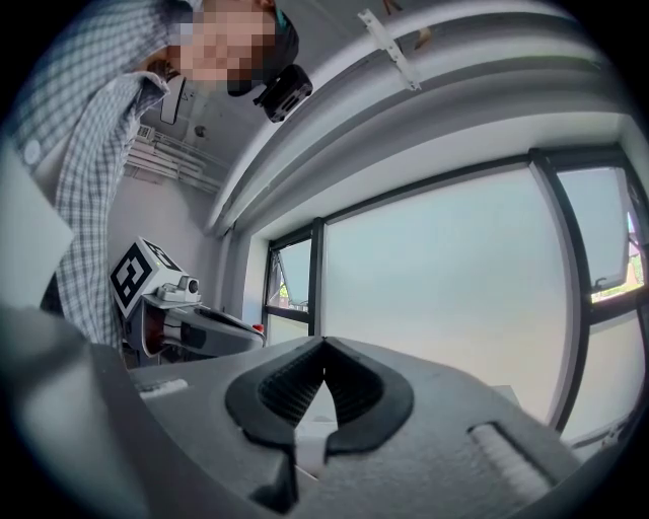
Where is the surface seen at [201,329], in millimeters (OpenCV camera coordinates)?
(-117, 65, 113)

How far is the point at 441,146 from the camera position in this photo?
51.1 centimetres

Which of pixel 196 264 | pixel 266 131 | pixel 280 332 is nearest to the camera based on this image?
pixel 266 131

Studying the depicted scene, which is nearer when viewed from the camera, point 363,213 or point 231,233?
point 363,213

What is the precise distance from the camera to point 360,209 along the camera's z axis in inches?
41.19

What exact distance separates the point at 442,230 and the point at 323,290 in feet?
2.935

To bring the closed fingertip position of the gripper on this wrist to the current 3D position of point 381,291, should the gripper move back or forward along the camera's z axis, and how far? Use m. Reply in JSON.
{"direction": "forward", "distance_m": 0.787}

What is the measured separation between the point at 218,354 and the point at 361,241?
40.25 inches

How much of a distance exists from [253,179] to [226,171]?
174.2 cm

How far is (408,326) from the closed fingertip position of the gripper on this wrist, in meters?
0.850

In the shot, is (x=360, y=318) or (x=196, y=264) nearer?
(x=360, y=318)

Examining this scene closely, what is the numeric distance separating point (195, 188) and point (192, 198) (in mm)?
190

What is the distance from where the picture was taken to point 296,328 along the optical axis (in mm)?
1308

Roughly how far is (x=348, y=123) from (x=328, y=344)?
0.990 meters

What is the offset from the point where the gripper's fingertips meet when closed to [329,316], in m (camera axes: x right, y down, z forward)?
(0.026, 0.376, 1.016)

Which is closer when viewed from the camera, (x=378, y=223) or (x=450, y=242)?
(x=450, y=242)

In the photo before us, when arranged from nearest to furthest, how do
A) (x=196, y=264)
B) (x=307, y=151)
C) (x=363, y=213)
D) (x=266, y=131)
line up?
(x=266, y=131)
(x=307, y=151)
(x=363, y=213)
(x=196, y=264)

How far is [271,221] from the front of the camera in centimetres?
135.8

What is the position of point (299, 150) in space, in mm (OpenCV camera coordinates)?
(-162, -663, 805)

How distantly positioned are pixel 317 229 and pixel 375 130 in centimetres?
81.7

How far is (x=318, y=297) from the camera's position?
1.147m

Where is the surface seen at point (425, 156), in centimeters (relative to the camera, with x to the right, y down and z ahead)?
(48.3, -50.7, 59.0)

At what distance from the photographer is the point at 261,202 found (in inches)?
55.82

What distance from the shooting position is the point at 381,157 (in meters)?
0.664

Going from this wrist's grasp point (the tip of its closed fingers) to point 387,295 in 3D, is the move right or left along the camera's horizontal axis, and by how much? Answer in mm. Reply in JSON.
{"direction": "right", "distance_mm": 370}

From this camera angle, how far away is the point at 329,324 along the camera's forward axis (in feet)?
3.636

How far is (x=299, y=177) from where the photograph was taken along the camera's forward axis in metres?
1.106
